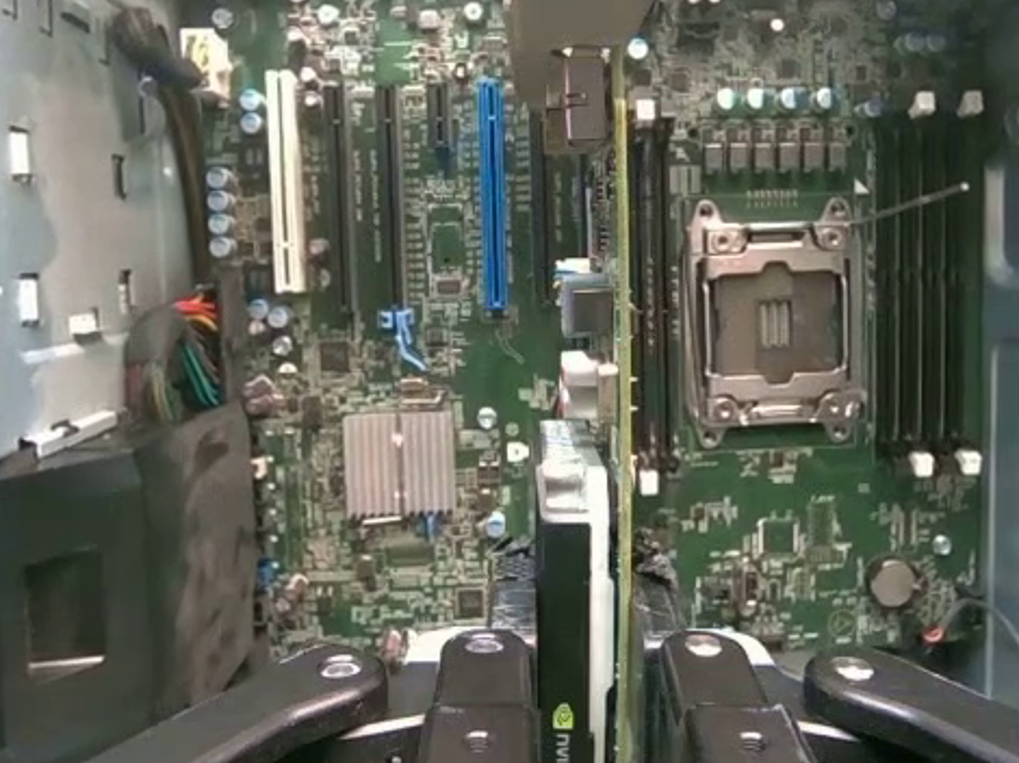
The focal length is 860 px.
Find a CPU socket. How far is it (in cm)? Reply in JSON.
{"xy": [772, 289], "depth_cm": 35.5}
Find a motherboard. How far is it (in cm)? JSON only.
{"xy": [426, 256], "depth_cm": 34.9}
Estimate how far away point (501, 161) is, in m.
0.342
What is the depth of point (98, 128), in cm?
26.9
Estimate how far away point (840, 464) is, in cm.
36.4
